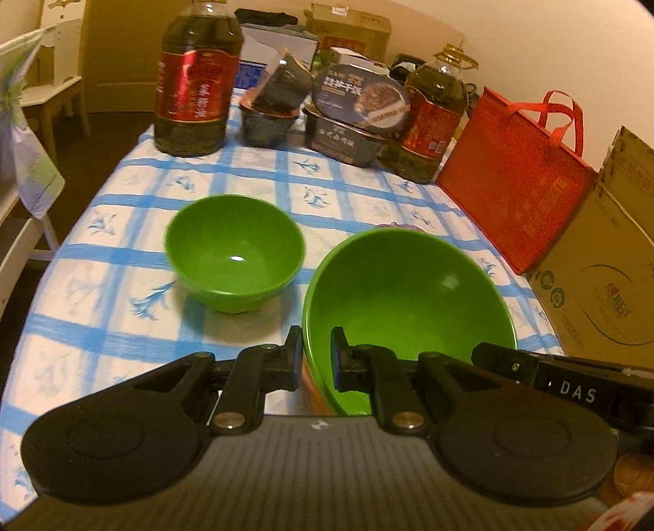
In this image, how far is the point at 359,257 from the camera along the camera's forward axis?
0.202m

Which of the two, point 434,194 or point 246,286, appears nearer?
point 246,286

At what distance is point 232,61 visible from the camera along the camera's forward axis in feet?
1.455

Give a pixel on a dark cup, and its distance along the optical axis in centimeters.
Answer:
(272, 106), 54.8 centimeters

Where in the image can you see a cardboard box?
(605, 278)

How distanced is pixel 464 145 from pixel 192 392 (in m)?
0.739

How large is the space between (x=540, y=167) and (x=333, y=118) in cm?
44.5

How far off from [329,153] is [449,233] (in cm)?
31.0

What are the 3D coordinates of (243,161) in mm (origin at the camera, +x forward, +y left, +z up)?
(554, 144, 188)

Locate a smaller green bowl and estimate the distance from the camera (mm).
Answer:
[235, 253], 367 mm

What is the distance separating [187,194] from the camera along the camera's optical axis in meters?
0.448

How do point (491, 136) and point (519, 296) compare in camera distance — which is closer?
point (519, 296)

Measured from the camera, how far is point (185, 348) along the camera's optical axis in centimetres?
28.4

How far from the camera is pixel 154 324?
290mm

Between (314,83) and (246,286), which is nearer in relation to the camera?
(246,286)

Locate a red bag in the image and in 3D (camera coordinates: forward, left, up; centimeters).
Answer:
(515, 172), at (52.1, -41.0, 18.1)

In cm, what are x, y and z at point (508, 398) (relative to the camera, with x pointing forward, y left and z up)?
(6.1, -4.8, -3.6)

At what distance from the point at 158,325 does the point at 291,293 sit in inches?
6.43

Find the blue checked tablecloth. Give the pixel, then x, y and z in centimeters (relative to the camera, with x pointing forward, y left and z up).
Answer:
[102, 286], at (29.6, 25.7, -3.3)

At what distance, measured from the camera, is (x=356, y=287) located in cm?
21.1

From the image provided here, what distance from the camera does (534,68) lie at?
0.984 m

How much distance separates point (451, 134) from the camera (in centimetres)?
62.1
